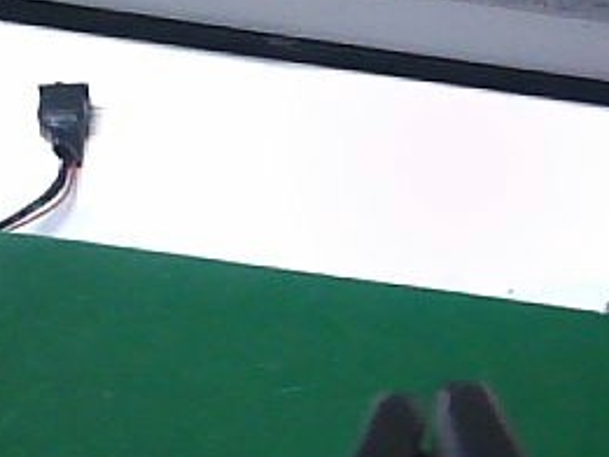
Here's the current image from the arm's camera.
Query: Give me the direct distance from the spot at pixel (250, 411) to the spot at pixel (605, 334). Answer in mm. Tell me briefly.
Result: roughly 110 millimetres
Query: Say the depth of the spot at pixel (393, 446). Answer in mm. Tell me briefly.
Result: 99 millimetres, roughly.
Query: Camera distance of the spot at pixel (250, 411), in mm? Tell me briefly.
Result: About 336 millimetres from the camera.
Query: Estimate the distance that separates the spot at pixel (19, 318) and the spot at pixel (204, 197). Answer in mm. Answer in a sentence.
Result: My estimate is 140 millimetres.
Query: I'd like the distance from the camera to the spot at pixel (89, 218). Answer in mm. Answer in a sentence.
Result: That's 478 millimetres.
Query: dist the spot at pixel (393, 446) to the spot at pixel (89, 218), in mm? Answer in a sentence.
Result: I get 391 millimetres.
